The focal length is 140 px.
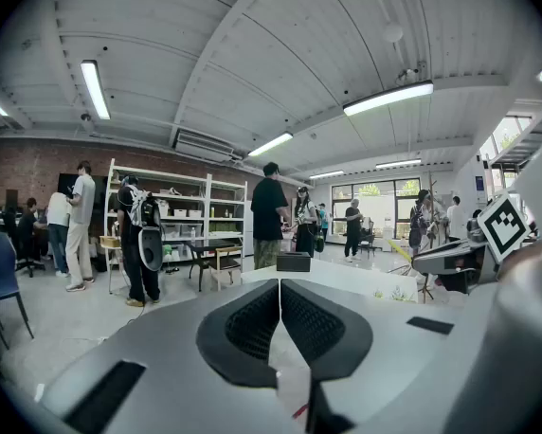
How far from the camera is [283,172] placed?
16.615 ft

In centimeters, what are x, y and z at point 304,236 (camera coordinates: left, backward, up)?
(-55.5, -231.4, -32.6)

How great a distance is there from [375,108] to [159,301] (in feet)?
13.310

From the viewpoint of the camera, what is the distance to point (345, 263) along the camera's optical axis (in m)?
3.055

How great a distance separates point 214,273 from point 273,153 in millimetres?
3223

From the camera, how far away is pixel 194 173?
3.267 meters

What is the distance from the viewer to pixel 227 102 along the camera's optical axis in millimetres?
1844

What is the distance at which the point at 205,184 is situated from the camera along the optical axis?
121.80 inches

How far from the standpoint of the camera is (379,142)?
99.08 inches

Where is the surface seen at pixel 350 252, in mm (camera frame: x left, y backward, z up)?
(-2151, -3526, -992)

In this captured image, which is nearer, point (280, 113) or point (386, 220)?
point (280, 113)

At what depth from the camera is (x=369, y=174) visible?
4.455 meters

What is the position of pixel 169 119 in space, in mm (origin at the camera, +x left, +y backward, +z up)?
(1963, -2082, 1816)

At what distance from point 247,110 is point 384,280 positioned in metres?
2.754

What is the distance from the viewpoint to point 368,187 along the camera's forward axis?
4655 millimetres

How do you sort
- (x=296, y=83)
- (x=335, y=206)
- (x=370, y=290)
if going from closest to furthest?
(x=370, y=290)
(x=296, y=83)
(x=335, y=206)

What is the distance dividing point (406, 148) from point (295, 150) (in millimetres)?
2758

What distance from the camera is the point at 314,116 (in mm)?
2071

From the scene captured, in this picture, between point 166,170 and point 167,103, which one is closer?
point 167,103

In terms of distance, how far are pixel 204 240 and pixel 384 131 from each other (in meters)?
4.015

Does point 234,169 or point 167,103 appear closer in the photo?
point 167,103

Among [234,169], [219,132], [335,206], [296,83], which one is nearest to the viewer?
[296,83]

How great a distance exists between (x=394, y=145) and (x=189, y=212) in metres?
4.887
